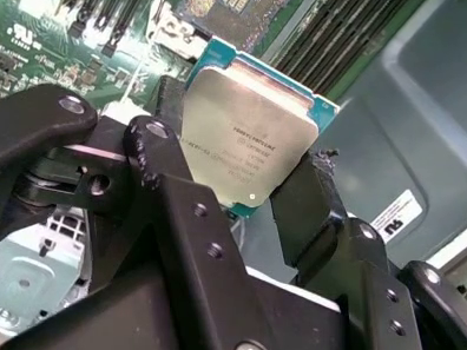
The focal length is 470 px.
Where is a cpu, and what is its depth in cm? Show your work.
Position in the image: (247, 136)
Endpoints: (183, 99), (296, 164)
Apparent size = sqrt((296 - 183)^2 + (164 - 99)^2) = 130 px
Physical size ≈ 4.2 cm
Depth = focal length * physical size / apparent size = 470 * 4.2 / 130 = 15.2 cm
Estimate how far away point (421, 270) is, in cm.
11.3
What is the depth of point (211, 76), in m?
0.134
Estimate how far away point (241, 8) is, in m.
0.262
